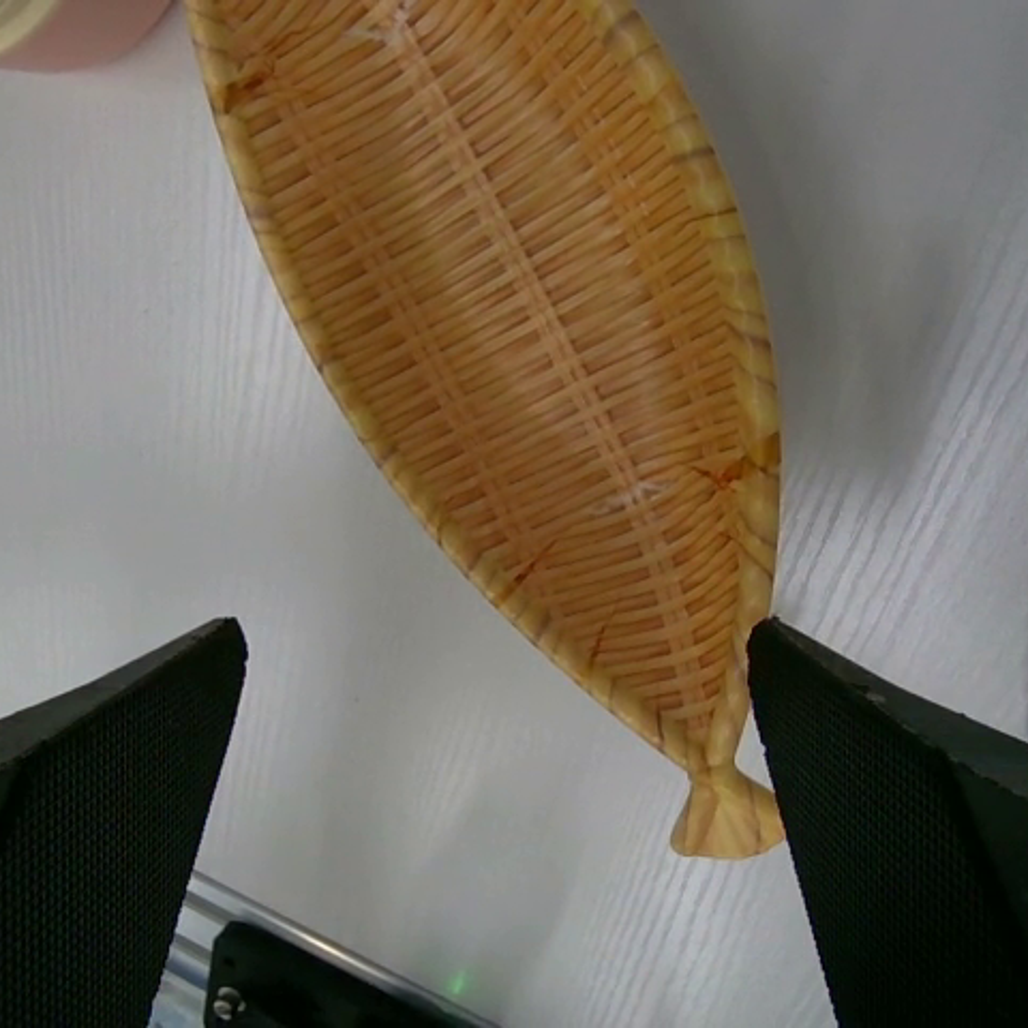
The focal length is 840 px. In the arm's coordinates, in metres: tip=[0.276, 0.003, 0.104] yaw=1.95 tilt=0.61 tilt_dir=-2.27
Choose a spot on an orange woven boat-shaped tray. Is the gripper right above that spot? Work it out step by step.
Orange woven boat-shaped tray: pixel (491, 204)
Where the gripper would land: (590, 503)
Error right in the picture ≈ -0.030 m
Error up in the picture ≈ 0.074 m
Picture right, in the arm's axes = (cos(yaw), sin(yaw)) = (cos(1.95), sin(1.95)) = (-0.370, 0.929)
Picture up, in the arm's axes = (-sin(yaw), cos(yaw)) = (-0.929, -0.370)
Move = error right × picture right + error up × picture up = -0.030 × (-0.370, 0.929) + 0.074 × (-0.929, -0.370) = (-0.058, -0.055) m
Target = tip + move = (0.276, 0.003) + (-0.058, -0.055) = (0.218, -0.052) m
Distance to move = √((-0.058)² + (-0.055)²) = 0.080 m
Lined up (within 0.02 m)? 0.080 ≥ 0.02, so no
